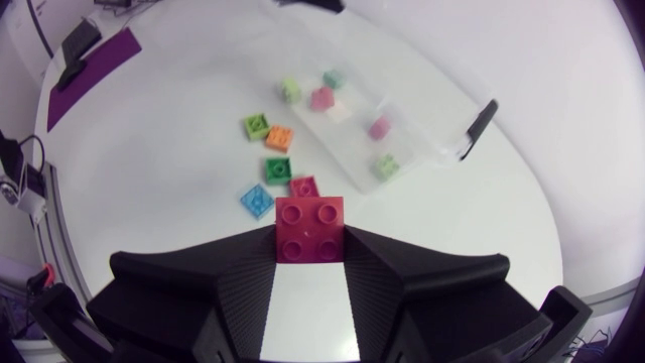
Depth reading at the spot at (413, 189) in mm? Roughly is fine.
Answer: 334 millimetres
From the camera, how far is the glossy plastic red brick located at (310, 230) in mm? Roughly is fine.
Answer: 98 millimetres
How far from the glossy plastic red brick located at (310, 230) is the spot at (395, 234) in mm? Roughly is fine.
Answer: 240 millimetres
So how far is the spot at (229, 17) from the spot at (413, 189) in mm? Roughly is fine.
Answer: 595 millimetres
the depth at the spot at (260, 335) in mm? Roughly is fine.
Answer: 71 millimetres
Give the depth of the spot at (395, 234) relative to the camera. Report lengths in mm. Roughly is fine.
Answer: 298 millimetres
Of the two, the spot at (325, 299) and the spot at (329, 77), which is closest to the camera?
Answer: the spot at (329, 77)
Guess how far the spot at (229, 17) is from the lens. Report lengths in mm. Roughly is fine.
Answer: 481 millimetres
